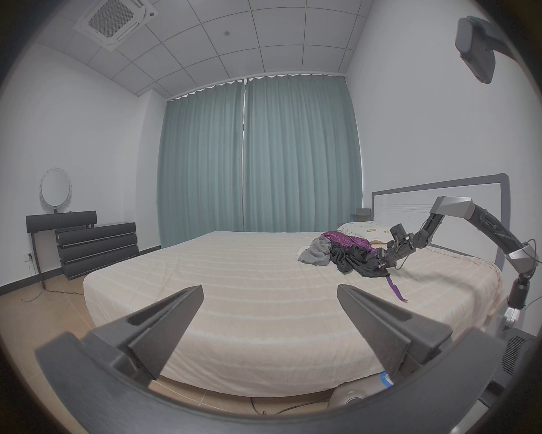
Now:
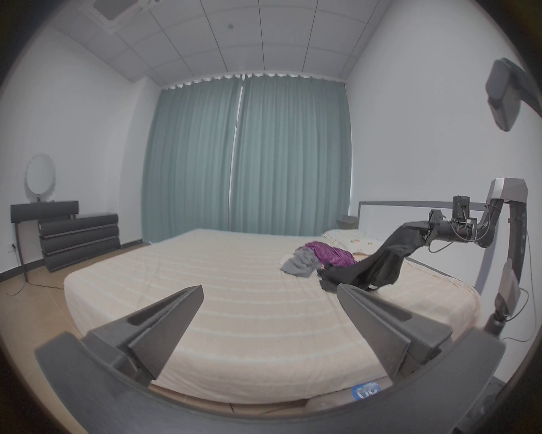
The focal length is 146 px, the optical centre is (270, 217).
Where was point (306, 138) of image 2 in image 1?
[312, 134]
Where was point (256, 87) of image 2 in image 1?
[259, 90]
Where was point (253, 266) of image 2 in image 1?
[271, 258]
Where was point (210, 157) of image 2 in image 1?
[221, 162]
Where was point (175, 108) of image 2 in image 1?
[182, 118]
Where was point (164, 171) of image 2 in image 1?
[178, 178]
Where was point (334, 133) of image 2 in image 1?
[340, 127]
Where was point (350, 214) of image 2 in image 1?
[363, 206]
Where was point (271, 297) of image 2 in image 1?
[291, 283]
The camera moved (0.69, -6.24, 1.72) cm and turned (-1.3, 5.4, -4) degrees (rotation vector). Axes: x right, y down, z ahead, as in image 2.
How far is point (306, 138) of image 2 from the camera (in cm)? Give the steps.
Match in image 1: (312, 134)
Lens distortion: too large to triangulate
Depth by eye ≈ 185.8 cm
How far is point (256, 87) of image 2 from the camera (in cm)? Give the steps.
Match in image 1: (259, 90)
Lens distortion: too large to triangulate
Depth by eye ≈ 179.6 cm
